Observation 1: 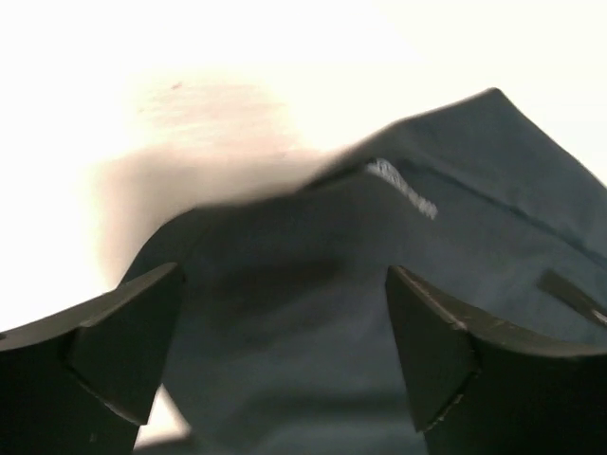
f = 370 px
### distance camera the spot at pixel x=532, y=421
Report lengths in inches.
2.3

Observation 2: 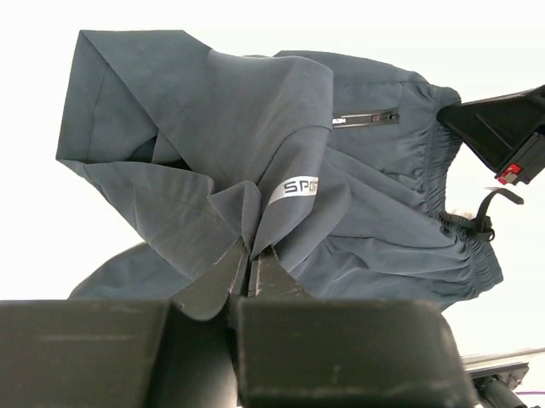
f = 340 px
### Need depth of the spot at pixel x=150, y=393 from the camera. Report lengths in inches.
1.3

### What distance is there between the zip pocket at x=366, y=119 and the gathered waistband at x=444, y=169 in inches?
4.5

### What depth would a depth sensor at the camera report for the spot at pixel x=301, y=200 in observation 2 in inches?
5.4

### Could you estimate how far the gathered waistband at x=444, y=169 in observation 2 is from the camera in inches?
14.0

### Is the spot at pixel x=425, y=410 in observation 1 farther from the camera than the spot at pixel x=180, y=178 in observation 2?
Nope.

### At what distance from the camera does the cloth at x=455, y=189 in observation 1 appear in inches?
8.1

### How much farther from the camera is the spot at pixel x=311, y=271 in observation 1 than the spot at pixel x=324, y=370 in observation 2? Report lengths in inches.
6.8

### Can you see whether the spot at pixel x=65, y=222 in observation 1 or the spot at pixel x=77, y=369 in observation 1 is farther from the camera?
spot at pixel x=65, y=222 in observation 1

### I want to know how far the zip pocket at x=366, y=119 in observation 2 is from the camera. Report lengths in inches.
12.3

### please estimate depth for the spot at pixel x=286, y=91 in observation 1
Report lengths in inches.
6.5

